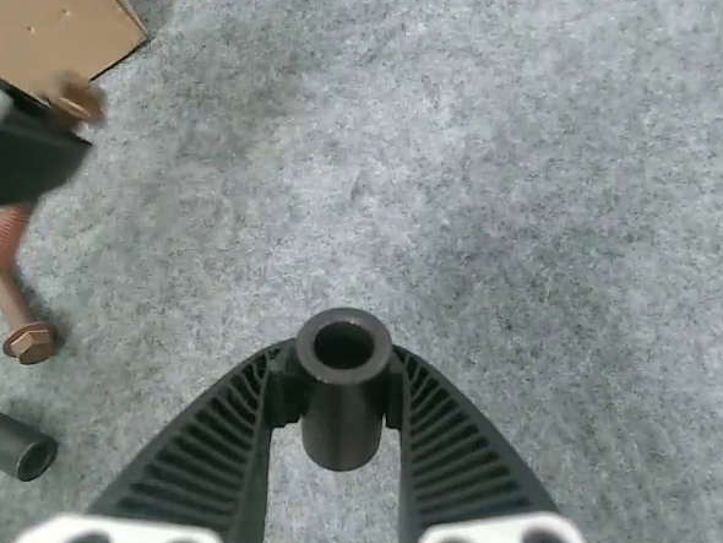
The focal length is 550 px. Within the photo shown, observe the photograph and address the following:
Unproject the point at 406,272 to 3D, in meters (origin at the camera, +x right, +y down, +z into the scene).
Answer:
(0.018, 0.001, 0.224)

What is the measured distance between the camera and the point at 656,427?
0.631ft

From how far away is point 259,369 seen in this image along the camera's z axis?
113mm

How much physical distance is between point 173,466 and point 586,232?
0.18 meters

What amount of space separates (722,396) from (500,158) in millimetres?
120

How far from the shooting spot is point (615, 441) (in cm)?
19.3

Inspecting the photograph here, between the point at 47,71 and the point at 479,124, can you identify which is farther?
the point at 47,71

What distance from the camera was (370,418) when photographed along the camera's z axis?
0.362 feet

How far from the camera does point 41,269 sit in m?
0.26

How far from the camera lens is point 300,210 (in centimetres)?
24.0

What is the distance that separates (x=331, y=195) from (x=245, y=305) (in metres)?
0.06

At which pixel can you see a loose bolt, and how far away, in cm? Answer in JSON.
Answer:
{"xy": [21, 303], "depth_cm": 24.2}

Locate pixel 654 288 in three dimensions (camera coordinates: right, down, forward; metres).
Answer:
(0.110, 0.006, 0.205)

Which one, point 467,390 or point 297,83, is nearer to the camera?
point 467,390

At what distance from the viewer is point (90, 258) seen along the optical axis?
0.25m

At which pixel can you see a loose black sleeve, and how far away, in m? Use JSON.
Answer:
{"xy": [14, 443], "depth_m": 0.215}

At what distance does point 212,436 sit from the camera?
93 mm
